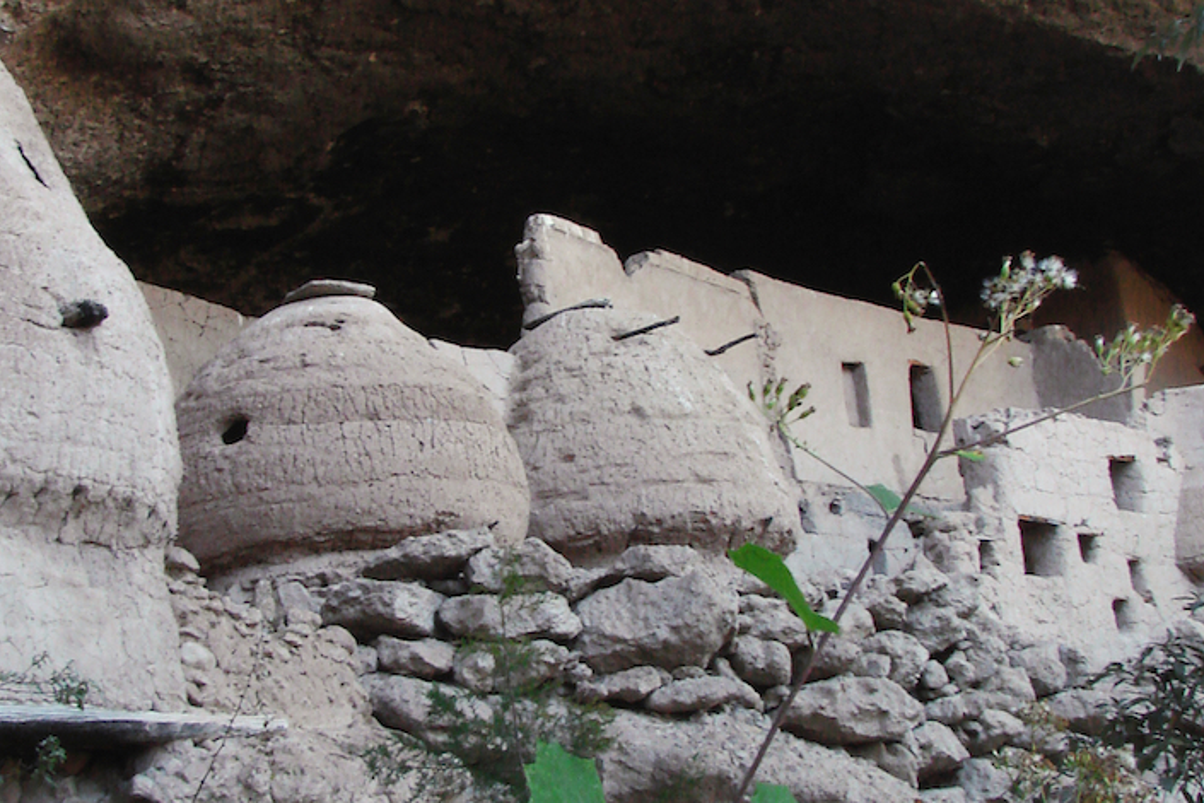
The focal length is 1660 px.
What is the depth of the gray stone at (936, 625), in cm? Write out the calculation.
Opposite edges: (905, 628), (966, 628)
Real size: about 24.8 cm
Size in pixels = 966 - 905 = 61 px
Distance from the camera = focal length * real size / size in pixels = 1660 * 24.8 / 61 = 674.9 cm
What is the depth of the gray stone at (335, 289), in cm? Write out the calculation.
Opposite edges: (286, 294), (376, 289)
Real size: about 37.2 cm
Size in pixels = sqrt((376 - 286)^2 + (294 - 289)^2) = 90 px
Distance from the camera = focal length * real size / size in pixels = 1660 * 37.2 / 90 = 686.1 cm
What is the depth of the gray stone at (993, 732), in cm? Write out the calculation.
Opposite edges: (960, 738), (1025, 726)
Real size: about 25.7 cm
Size in pixels = sqrt((1025 - 960)^2 + (738 - 726)^2) = 66 px
Distance from the camera = focal length * real size / size in pixels = 1660 * 25.7 / 66 = 646.4 cm
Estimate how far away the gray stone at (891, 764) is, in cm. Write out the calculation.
Opposite edges: (851, 749), (919, 785)
Real size: about 27.3 cm
Size in pixels = sqrt((919 - 851)^2 + (785 - 749)^2) = 77 px
Distance from the camera = focal length * real size / size in pixels = 1660 * 27.3 / 77 = 588.5 cm
